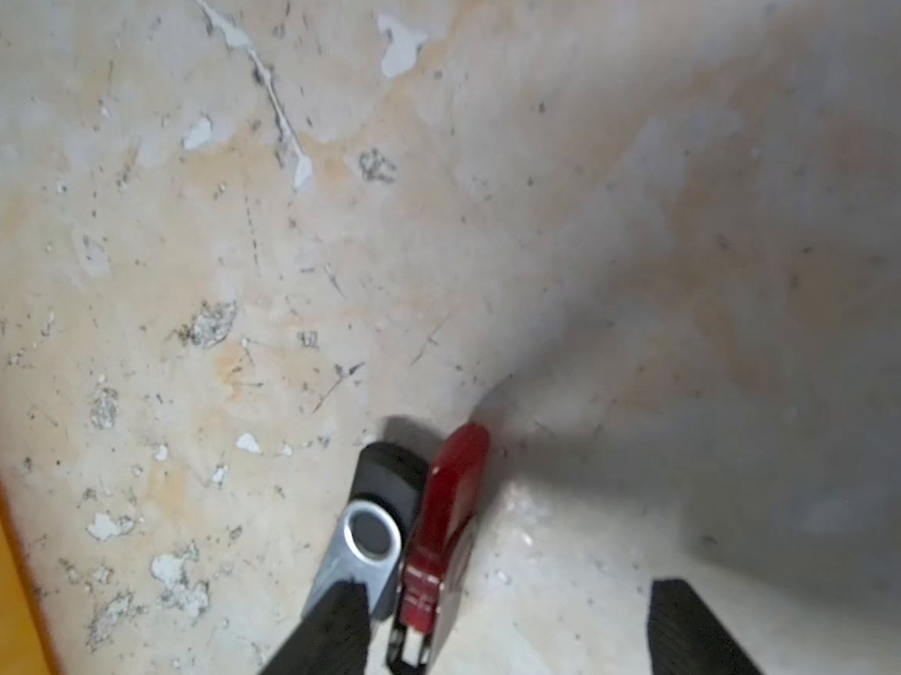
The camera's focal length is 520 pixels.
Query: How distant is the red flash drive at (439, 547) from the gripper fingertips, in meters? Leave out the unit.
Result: 0.016
